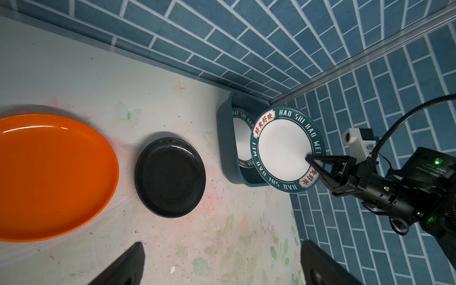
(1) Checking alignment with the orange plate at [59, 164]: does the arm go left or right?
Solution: Left
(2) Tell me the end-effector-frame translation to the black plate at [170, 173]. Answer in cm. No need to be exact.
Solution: 11 centimetres to the left / 10 centimetres down / 21 centimetres forward
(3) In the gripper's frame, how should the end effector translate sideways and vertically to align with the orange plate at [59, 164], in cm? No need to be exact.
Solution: 23 centimetres to the left / 3 centimetres down
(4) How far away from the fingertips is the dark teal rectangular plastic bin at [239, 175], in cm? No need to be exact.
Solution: 29 centimetres
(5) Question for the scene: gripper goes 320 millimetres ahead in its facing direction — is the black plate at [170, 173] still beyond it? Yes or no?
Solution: No
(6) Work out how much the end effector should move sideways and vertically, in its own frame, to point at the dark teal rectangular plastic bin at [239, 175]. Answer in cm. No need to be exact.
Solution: 4 centimetres to the right / 13 centimetres down
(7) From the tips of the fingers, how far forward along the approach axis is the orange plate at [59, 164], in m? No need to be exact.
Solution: 0.13 metres
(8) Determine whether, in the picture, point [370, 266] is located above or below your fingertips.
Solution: Below
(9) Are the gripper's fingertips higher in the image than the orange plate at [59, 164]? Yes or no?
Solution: No
